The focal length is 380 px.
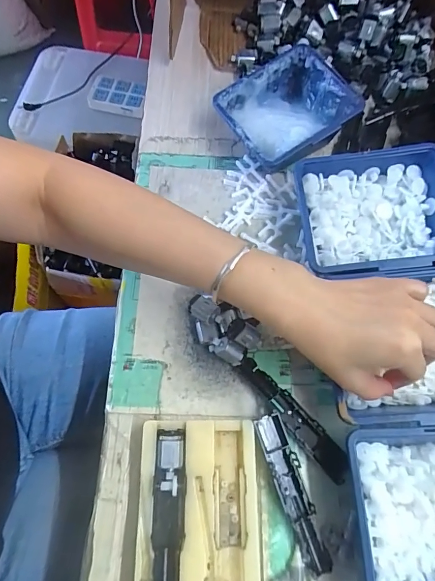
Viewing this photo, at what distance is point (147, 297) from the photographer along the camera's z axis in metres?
0.366

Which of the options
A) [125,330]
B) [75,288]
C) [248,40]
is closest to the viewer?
[125,330]

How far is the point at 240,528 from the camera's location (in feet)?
0.926

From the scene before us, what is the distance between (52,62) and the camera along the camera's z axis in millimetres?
1040

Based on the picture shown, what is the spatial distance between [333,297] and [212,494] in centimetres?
17.5

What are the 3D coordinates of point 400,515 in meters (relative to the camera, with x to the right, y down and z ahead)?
(0.137, 0.168, 0.283)

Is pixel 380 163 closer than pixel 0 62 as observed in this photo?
Yes

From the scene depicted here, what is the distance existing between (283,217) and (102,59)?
2.881 ft

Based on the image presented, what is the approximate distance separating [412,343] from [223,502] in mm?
184

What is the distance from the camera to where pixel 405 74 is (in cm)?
44.6

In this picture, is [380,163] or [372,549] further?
[380,163]

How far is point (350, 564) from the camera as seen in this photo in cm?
28.8

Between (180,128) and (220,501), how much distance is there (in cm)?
38.9

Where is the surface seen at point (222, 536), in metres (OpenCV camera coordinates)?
(0.004, 0.184, 0.282)

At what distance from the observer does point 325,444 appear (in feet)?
1.028

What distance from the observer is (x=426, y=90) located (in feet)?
1.466

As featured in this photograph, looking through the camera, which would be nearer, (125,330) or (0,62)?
(125,330)

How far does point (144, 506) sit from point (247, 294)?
0.585ft

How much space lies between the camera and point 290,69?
43.3 cm

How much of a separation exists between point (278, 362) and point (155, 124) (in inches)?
12.24

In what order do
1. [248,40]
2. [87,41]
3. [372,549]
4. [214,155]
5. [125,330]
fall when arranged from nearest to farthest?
1. [372,549]
2. [125,330]
3. [214,155]
4. [248,40]
5. [87,41]

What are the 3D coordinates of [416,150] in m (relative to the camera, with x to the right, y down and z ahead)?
(0.192, -0.135, 0.365)

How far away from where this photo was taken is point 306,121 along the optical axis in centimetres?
42.6
